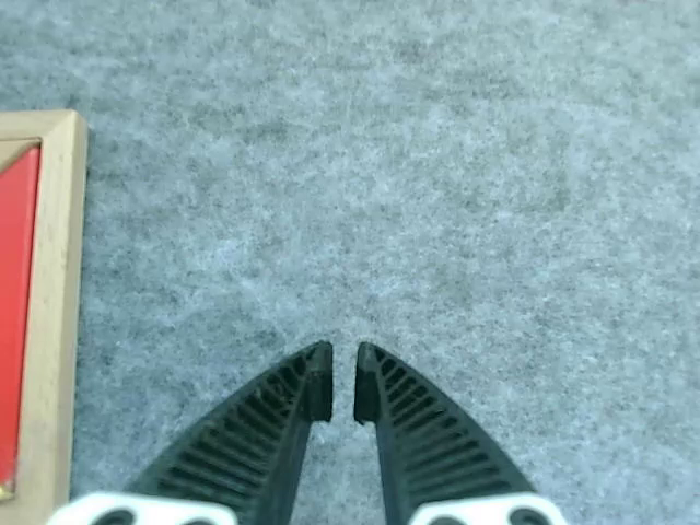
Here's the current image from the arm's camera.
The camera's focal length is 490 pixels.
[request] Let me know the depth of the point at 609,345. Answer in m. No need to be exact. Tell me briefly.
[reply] About 0.15 m from the camera.
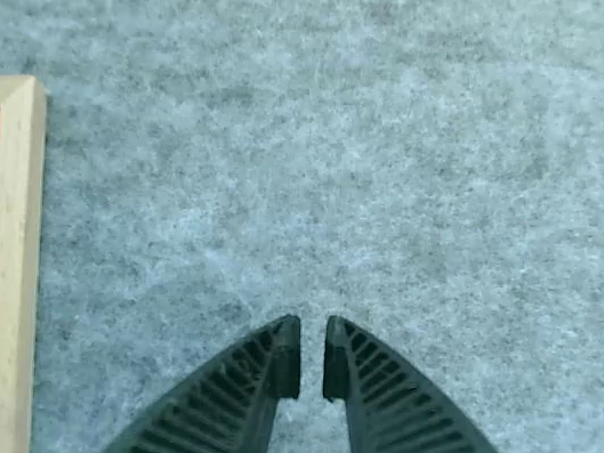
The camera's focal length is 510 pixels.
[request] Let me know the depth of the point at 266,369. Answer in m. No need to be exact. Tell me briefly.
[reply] About 0.10 m from the camera.
